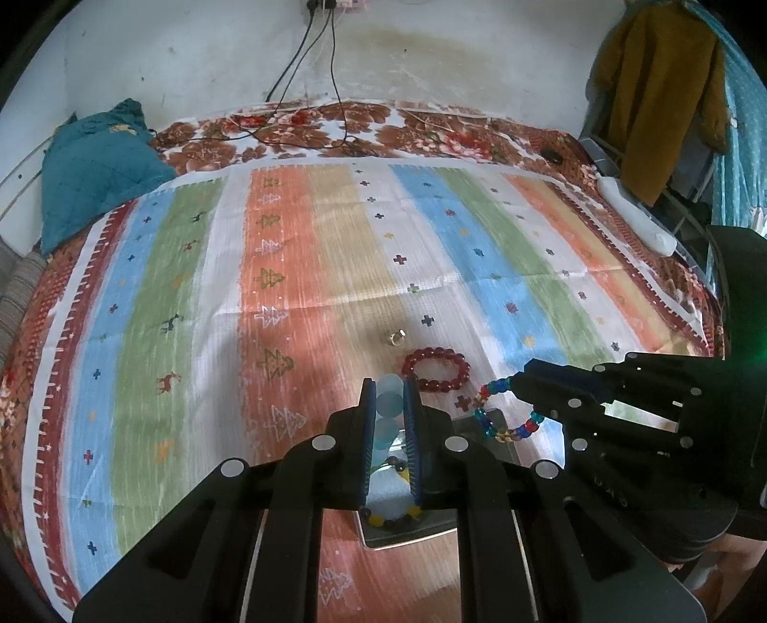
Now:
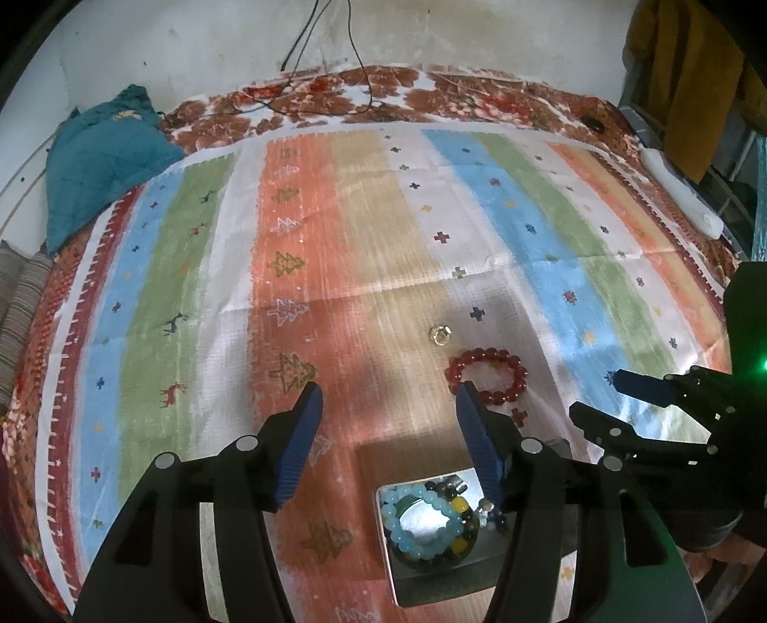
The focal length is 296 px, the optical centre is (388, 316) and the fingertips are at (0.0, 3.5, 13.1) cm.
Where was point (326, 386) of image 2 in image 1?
[302, 376]
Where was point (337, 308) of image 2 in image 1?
[311, 315]
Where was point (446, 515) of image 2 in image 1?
[402, 482]
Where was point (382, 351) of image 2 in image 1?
[348, 350]
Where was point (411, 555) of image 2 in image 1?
[376, 516]
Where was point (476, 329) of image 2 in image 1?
[426, 333]
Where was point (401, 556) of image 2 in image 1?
[368, 519]
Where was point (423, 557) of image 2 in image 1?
[386, 517]
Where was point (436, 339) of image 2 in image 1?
[393, 341]
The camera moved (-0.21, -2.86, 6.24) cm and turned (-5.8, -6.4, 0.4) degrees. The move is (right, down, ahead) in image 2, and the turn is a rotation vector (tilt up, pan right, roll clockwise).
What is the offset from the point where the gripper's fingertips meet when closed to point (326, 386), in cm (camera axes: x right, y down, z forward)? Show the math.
Match in image 1: (302, 376)
Lens distortion: small
With the camera's turn undone = (302, 376) rotated by (5.8, 6.4, -0.4) degrees = (338, 345)
Shift in y = 345 − 386 = -41 px
Pixels from centre = 345 − 316 = 29 px
Depth = (focal length × move down − pixels from centre × move ahead) ÷ shift = (296 × (-2.86) − 29 × 6.24) ÷ (-41) = (-846.56 − 180.96) ÷ (-41) = -1027.52 ÷ (-41) = 25.1 cm
Right of the camera ≈ -5.5 cm
Down from the camera ≈ 6.2 cm
From the fingertips = (right, down, depth) − fingertips = (-5.5, 6.2, 25.1) − (0.0, 3.5, 13.1) = (-5.5, 2.7, 12.0) cm
Between the fingers? no
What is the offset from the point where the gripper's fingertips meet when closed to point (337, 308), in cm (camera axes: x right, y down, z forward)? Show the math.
Match in image 1: (311, 315)
Lens distortion: small
With the camera's turn undone = (311, 315) rotated by (5.8, 6.4, -0.4) degrees = (345, 286)
Shift in y = 286 − 308 = -22 px
Pixels from centre = 286 − 316 = -30 px
Depth = (focal length × move down − pixels from centre × move ahead) ÷ shift = (296 × (-2.86) − (-30) × 6.24) ÷ (-22) = (-846.56 − (-187.2)) ÷ (-22) = -659.36 ÷ (-22) = 30.0 cm
Right of the camera = (x − centre x) × depth ÷ focal length = (337 − 388) × 30.0 ÷ 296 = -5.2 cm
Down from the camera = (y − centre y) × depth ÷ focal length = (308 − 316) × 30.0 ÷ 296 = -0.8 cm
From the fingertips = (right, down, depth) − fingertips = (-5.2, -0.8, 30.0) − (0.0, 3.5, 13.1) = (-5.2, -4.3, 16.9) cm
Between the fingers? no
